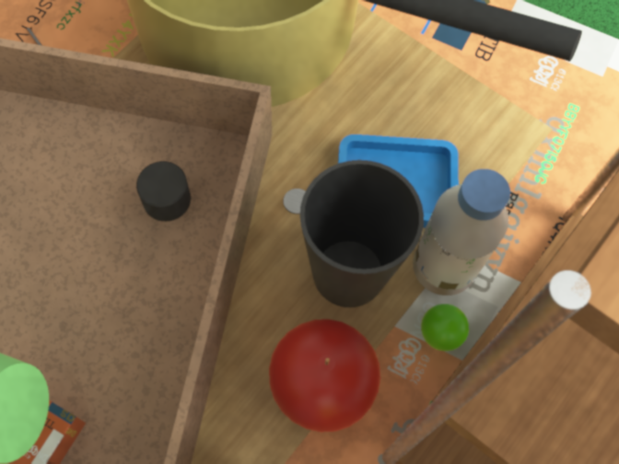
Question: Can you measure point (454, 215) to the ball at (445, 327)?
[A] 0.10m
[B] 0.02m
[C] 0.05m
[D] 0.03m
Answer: A

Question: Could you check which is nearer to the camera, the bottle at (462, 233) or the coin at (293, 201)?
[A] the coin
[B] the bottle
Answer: B

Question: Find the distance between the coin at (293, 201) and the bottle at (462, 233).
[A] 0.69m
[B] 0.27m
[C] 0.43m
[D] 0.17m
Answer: D

